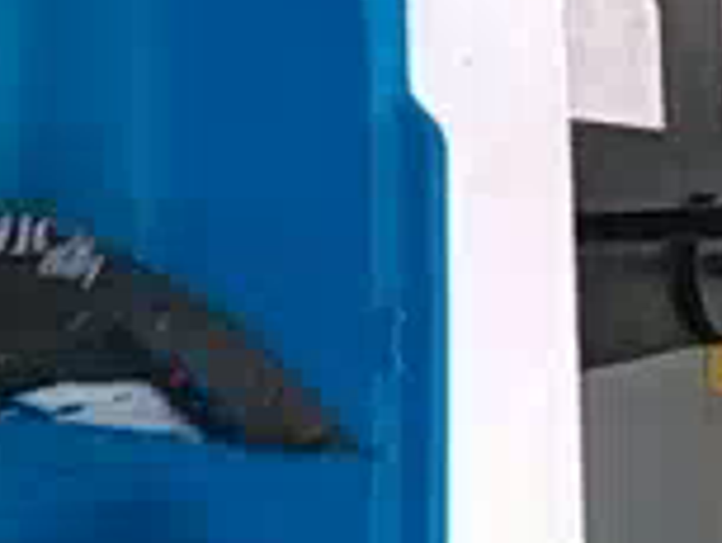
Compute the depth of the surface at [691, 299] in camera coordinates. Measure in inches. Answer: 85.0 in
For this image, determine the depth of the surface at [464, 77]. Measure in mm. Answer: 355 mm
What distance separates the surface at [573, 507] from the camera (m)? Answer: 0.406 m
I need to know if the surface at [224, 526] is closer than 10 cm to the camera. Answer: No
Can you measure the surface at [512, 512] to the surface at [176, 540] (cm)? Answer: 16.9 cm
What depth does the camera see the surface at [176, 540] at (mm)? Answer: 238 mm
